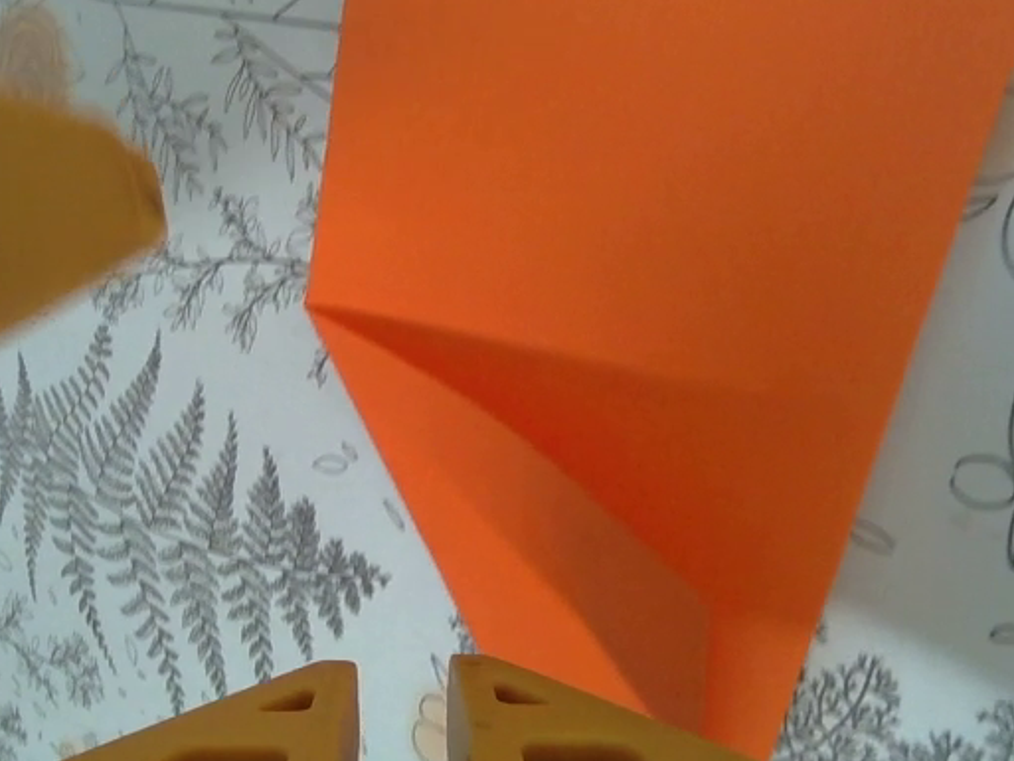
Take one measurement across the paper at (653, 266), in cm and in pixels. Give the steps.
Real size ≈ 10.1 cm
Edges: (330, 153), (908, 356)
Size in pixels = √((908 - 330)² + (356 - 153)²) = 613 px
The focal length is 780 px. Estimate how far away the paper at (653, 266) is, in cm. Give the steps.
Distance from the camera = focal length × real size / size in pixels = 780 × 10.1 / 613 = 12.9 cm
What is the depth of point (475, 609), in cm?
14.3
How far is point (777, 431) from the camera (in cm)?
10.7
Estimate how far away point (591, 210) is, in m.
0.119
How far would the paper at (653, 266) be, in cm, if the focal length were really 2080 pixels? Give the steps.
Distance from the camera = focal length × real size / size in pixels = 2080 × 10.1 / 613 = 34.3 cm
